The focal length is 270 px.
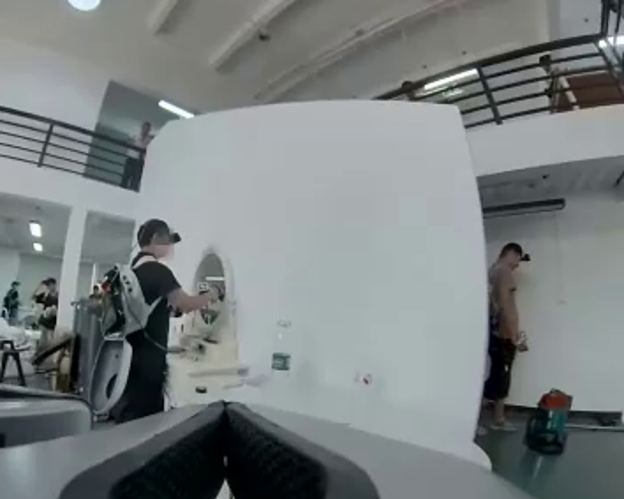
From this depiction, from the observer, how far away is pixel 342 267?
50.09 inches

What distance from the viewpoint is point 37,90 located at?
228.5 centimetres

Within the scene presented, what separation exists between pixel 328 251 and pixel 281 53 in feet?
16.599

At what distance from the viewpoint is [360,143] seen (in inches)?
53.35

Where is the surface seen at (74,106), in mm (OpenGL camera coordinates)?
(-3358, 2341, -2771)

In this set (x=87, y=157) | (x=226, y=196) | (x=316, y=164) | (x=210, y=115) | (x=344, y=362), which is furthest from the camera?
(x=87, y=157)

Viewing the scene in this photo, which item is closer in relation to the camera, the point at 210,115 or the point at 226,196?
the point at 226,196

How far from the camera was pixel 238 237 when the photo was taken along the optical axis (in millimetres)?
1762

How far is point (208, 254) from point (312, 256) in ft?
2.897

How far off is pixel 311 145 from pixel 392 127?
47.6 centimetres

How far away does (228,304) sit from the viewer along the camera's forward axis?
5.361 feet

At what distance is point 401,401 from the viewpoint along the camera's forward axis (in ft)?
3.209

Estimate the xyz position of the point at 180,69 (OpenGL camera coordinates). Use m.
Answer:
(-2.261, 3.556, -4.238)

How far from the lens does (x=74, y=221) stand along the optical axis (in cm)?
260.8

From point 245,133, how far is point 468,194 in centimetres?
158.3

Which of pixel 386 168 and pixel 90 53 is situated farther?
pixel 90 53

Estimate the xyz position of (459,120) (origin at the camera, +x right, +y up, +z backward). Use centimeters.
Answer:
(64.4, 54.0, -109.5)

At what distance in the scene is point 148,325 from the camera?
1.237 meters

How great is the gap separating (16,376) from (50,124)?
3.447m

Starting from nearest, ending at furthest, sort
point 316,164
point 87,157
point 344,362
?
point 344,362 → point 316,164 → point 87,157

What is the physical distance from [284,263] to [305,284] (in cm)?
19.4

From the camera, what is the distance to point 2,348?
3.347 ft
